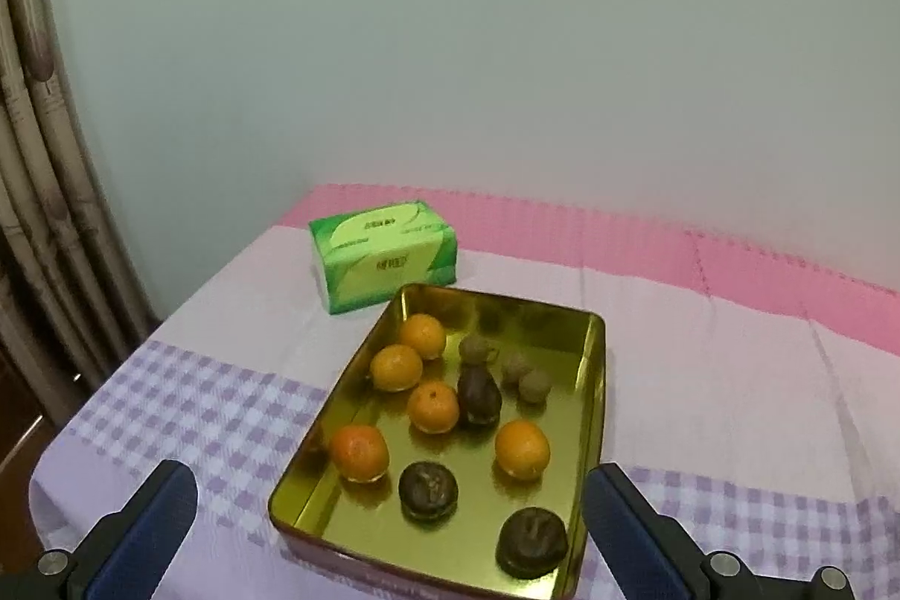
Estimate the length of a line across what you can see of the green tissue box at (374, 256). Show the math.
Actual span ≈ 13.5 cm
Edges: (319, 268), (456, 239)
Apparent span = √((456 − 319)² + (268 − 239)²) = 140 px
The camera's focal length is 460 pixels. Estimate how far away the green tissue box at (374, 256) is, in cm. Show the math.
Distance from the camera = focal length × actual span / apparent span = 460 × 13.5 / 140 = 44.4 cm
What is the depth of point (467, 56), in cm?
50.0
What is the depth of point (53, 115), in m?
0.758
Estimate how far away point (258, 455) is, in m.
0.325
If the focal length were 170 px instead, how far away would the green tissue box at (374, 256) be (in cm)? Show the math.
Distance from the camera = focal length × actual span / apparent span = 170 × 13.5 / 140 = 16.4 cm
